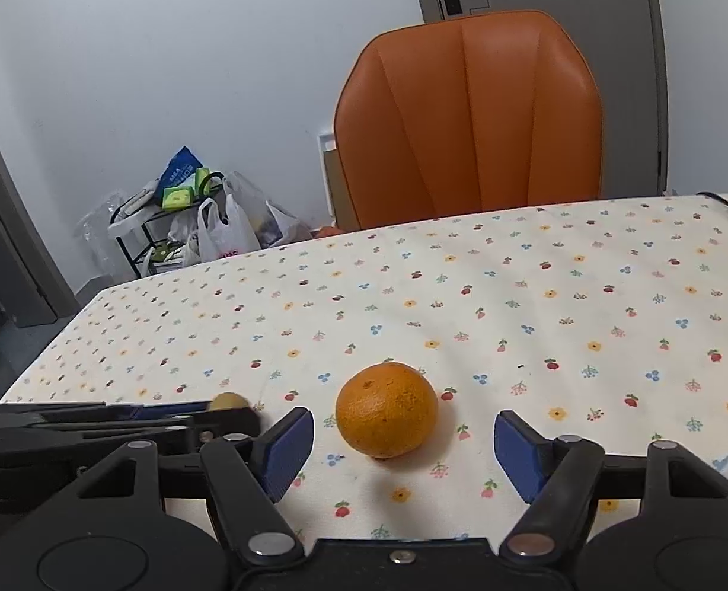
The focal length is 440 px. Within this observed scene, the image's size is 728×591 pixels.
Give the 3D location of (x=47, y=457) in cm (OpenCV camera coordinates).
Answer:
(-10.4, 5.0, 10.8)

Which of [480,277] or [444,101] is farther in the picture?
[444,101]

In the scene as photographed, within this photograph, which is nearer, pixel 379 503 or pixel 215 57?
pixel 379 503

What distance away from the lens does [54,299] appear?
7.941 ft

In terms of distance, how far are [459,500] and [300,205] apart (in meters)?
1.894

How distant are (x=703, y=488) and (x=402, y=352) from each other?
0.190m

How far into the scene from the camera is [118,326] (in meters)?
0.392

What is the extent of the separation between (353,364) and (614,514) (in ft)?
0.529

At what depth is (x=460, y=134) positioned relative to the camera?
31.02 inches

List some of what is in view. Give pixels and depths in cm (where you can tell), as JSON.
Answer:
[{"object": "orange", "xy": [386, 408], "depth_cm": 17.5}, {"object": "small fruit", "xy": [227, 402]}]

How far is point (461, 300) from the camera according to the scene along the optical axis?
26.9 centimetres

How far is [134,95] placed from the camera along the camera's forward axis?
1763 millimetres

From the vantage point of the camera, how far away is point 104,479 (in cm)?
7.2

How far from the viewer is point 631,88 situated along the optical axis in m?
1.339

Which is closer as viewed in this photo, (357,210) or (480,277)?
(480,277)

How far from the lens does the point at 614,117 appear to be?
1.433 metres

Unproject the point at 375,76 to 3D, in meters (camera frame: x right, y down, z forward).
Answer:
(0.015, -0.413, 0.763)

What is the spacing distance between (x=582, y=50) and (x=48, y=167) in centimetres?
281.2
